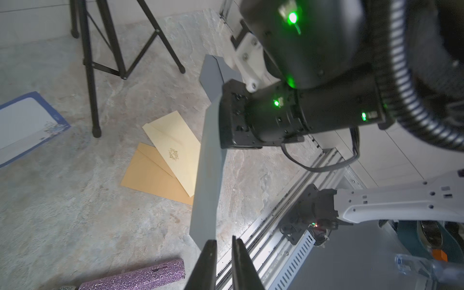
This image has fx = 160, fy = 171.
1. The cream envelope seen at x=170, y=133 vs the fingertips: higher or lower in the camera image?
Higher
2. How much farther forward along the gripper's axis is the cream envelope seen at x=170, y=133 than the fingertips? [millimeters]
360 mm
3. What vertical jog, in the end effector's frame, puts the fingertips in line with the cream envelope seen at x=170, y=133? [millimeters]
70 mm down
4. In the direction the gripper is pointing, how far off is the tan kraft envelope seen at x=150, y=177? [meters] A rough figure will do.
0.27 m
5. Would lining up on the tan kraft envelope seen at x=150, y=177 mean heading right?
No
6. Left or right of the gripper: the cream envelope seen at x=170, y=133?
Left
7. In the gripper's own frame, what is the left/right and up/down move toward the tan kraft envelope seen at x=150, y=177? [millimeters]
183 mm to the left, 143 mm down
